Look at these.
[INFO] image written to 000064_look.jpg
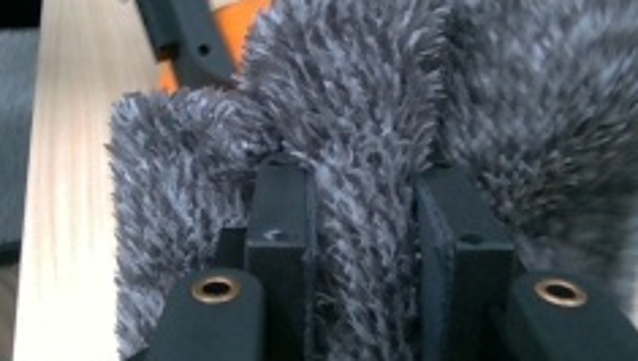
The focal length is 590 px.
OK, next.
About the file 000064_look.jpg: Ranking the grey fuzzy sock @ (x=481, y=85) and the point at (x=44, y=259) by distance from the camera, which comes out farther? I think the point at (x=44, y=259).
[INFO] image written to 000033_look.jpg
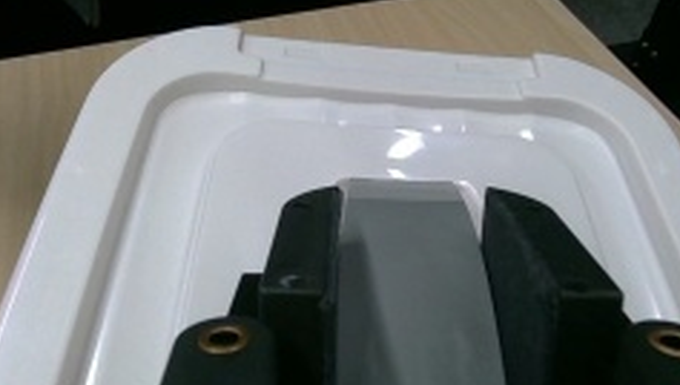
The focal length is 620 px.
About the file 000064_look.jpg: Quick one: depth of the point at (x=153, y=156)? The camera is 3.5 inches from the point at (x=153, y=156).
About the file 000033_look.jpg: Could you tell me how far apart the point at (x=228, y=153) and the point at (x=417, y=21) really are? They're about 16.7 inches apart.
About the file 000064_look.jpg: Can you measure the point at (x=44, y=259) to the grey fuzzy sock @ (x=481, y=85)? The distance is about 7.8 inches.
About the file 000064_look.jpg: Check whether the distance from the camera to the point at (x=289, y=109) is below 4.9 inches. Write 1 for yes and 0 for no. 1
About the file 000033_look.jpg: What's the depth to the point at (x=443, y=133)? 6.7 inches, roughly.
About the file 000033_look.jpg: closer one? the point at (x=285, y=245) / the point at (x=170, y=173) The closer one is the point at (x=285, y=245).
